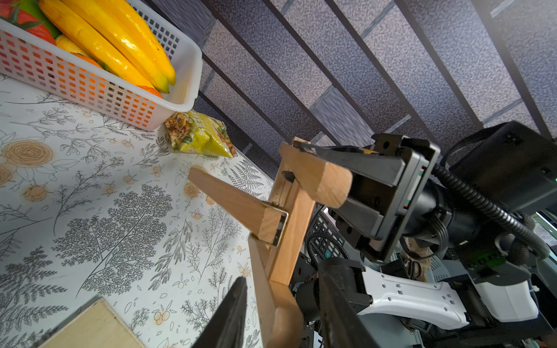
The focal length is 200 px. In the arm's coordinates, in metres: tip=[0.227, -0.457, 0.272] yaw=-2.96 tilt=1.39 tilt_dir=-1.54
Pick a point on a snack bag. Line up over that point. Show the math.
Snack bag: at (198, 133)
Spot straight below the gripper: below the image
Error right in the image: about -0.070 m
Error up in the image: about 0.305 m
Image right, in the arm's axes = (cos(yaw), sin(yaw)) = (cos(-2.96), sin(-2.96)) = (-0.984, -0.181)
Image up, in the arm's axes = (-sin(yaw), cos(yaw)) = (0.181, -0.984)
Move = error right * image right + error up * image up = -0.070 * (-0.984, -0.181) + 0.305 * (0.181, -0.984) = (0.124, -0.287) m
New position = tip + move = (0.227, -0.457) + (0.124, -0.287) = (0.351, -0.744) m
Length of the move = sqrt(0.124^2 + (-0.287)^2) = 0.313 m
Already lined up (within 0.02 m)? 0.313 >= 0.02, so no
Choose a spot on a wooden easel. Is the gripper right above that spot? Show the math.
Wooden easel: at (277, 219)
Spot straight below the gripper: below the image
Error right in the image: about -0.004 m
Error up in the image: about 0.033 m
Image right, in the arm's axes = (cos(yaw), sin(yaw)) = (cos(-2.96), sin(-2.96)) = (-0.984, -0.181)
Image up, in the arm's axes = (-sin(yaw), cos(yaw)) = (0.181, -0.984)
Move = error right * image right + error up * image up = -0.004 * (-0.984, -0.181) + 0.033 * (0.181, -0.984) = (0.010, -0.032) m
New position = tip + move = (0.227, -0.457) + (0.010, -0.032) = (0.237, -0.489) m
Length of the move = sqrt(0.010^2 + (-0.032)^2) = 0.034 m
Lined up (within 0.02 m)? 0.034 >= 0.02, so no
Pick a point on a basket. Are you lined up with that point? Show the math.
Basket: at (119, 94)
Spot straight below the gripper: below the image
Error right in the image: about -0.189 m
Error up in the image: about 0.259 m
Image right, in the arm's axes = (cos(yaw), sin(yaw)) = (cos(-2.96), sin(-2.96)) = (-0.984, -0.181)
Image up, in the arm's axes = (-sin(yaw), cos(yaw)) = (0.181, -0.984)
Move = error right * image right + error up * image up = -0.189 * (-0.984, -0.181) + 0.259 * (0.181, -0.984) = (0.233, -0.221) m
New position = tip + move = (0.227, -0.457) + (0.233, -0.221) = (0.460, -0.678) m
Length of the move = sqrt(0.233^2 + (-0.221)^2) = 0.321 m
Lined up (within 0.02 m)? 0.321 >= 0.02, so no
